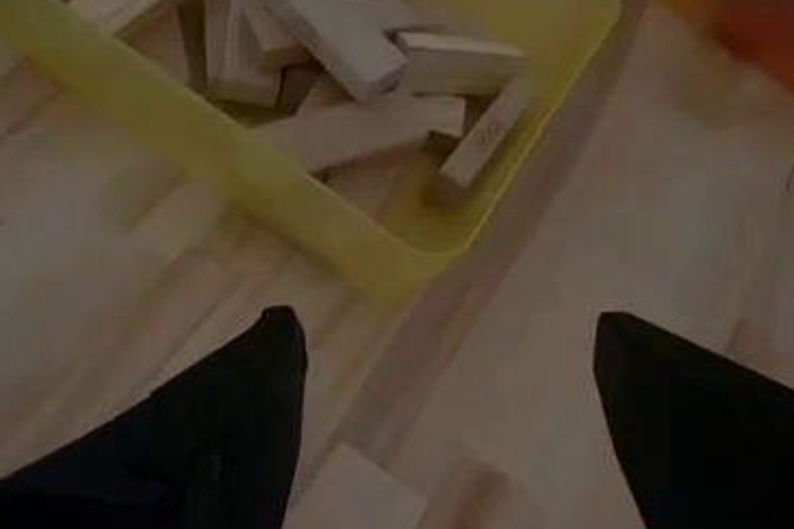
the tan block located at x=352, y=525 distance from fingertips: 0.180 m.
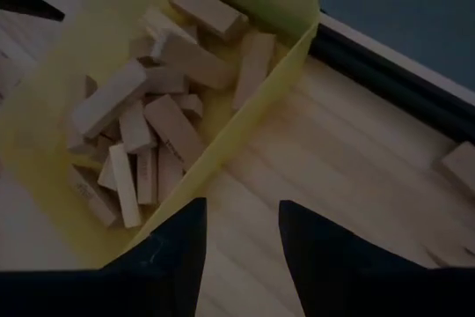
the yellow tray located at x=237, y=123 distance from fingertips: 0.113 m.
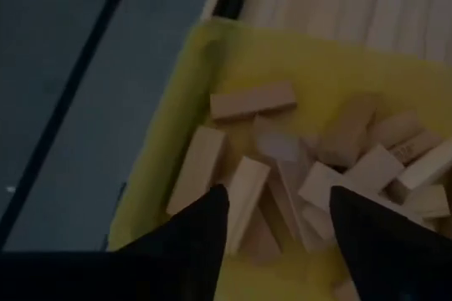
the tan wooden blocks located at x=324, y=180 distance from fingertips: 0.069 m.
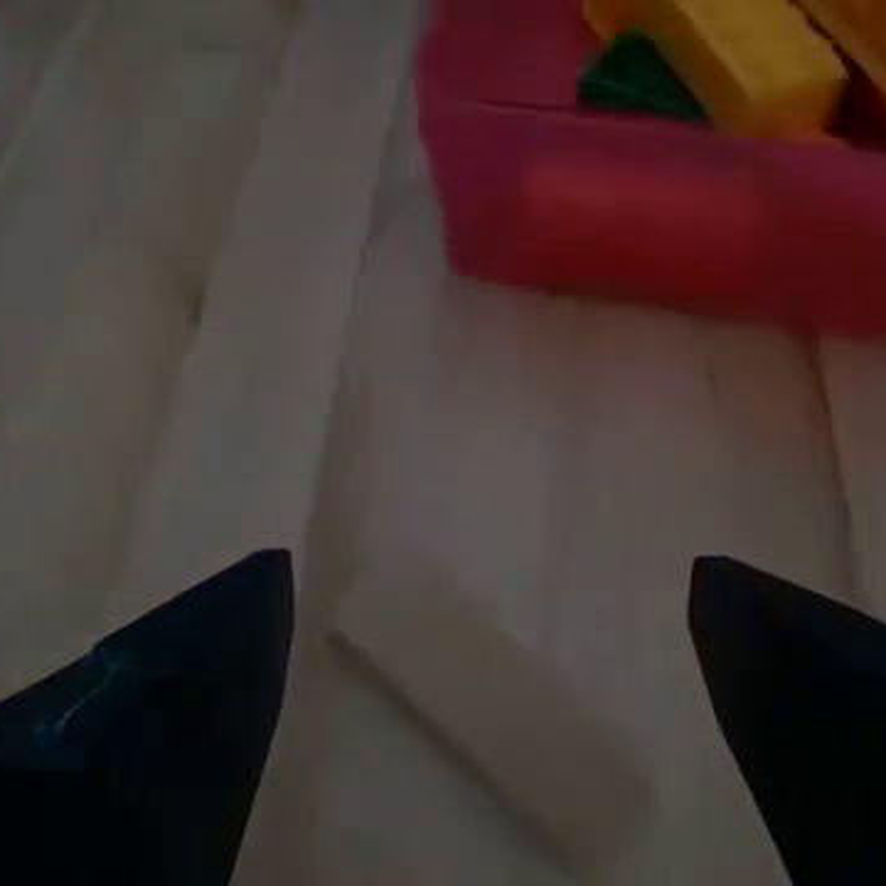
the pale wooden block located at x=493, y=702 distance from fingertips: 0.085 m.
